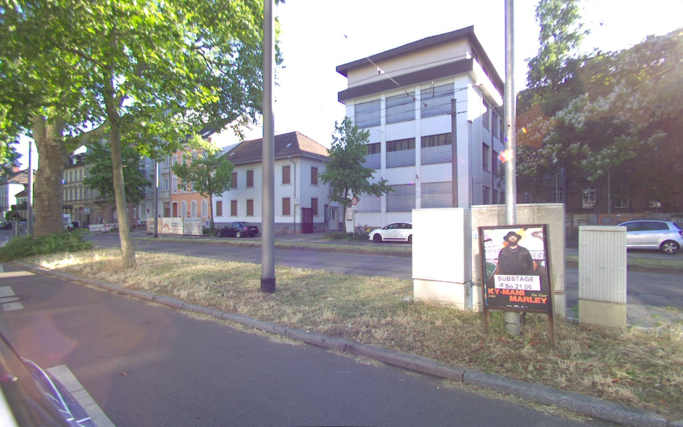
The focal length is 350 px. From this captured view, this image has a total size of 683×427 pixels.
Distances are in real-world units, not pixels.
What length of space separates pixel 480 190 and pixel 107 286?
27.7 m

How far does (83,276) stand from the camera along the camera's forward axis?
8.71 meters

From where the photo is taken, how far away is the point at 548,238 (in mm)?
3533

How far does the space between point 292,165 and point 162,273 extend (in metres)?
29.1

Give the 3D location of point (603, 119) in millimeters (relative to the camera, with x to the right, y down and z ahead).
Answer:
(16540, -5605, 22000)

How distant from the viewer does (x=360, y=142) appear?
105 ft

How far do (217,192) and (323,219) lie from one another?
14411 millimetres

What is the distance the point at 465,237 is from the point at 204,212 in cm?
4457

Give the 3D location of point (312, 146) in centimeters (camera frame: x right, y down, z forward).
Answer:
(-276, -754, 4179)

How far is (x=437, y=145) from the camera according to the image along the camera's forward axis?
28202 millimetres

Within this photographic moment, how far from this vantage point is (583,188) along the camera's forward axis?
38257mm

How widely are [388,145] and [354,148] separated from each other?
15.7 feet

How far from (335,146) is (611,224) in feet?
78.5

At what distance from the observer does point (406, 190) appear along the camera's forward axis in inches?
1159

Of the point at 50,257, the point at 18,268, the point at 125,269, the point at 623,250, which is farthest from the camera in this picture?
the point at 50,257

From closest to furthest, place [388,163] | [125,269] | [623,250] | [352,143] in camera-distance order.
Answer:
1. [623,250]
2. [125,269]
3. [352,143]
4. [388,163]

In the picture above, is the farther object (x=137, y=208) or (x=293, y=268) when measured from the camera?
(x=137, y=208)

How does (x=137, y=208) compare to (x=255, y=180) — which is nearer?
(x=255, y=180)

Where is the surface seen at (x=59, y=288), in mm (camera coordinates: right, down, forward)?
(-6032, 1619, 7739)

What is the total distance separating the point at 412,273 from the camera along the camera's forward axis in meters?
10.2

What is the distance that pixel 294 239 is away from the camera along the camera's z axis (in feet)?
102

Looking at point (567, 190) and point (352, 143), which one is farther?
point (567, 190)

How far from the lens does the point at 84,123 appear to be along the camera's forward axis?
8.62 metres
